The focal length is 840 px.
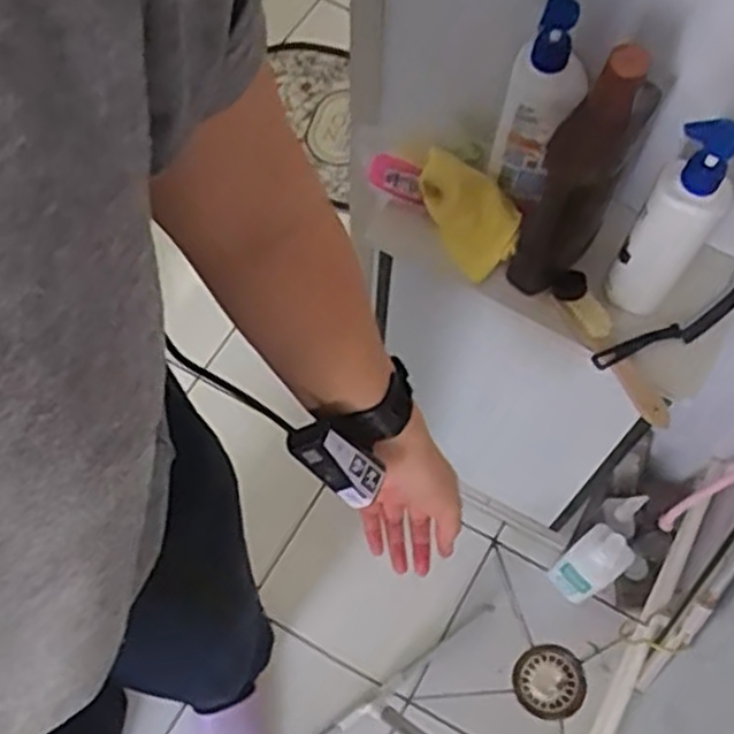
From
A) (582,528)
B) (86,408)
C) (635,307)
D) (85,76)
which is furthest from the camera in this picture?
(582,528)

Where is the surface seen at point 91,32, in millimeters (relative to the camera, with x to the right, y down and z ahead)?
(-69, -83, 220)

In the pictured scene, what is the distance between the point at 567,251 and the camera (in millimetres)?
859

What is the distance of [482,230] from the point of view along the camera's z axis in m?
0.909

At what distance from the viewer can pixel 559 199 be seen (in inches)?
32.65

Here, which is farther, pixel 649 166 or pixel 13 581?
pixel 649 166

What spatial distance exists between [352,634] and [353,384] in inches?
37.80

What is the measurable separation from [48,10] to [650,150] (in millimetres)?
824

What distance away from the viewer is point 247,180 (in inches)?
16.11

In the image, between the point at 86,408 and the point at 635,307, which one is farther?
the point at 635,307

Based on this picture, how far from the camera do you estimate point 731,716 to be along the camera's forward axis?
1.205 m

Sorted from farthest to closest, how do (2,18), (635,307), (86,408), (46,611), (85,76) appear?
(635,307), (46,611), (86,408), (85,76), (2,18)

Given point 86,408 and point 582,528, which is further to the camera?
point 582,528

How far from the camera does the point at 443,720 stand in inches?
51.31

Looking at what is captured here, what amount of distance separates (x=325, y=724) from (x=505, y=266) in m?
0.797

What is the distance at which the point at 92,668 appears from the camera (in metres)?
0.360

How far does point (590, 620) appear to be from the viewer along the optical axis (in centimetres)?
135.0

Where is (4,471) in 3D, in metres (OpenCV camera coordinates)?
(-0.102, 0.030, 0.237)

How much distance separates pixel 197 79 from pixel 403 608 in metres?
1.244

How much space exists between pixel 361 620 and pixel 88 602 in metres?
1.126

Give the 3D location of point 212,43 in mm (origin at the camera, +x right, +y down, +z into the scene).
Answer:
(-49, -102, 278)

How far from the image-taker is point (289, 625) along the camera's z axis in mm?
1371

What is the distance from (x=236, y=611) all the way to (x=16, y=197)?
0.617m
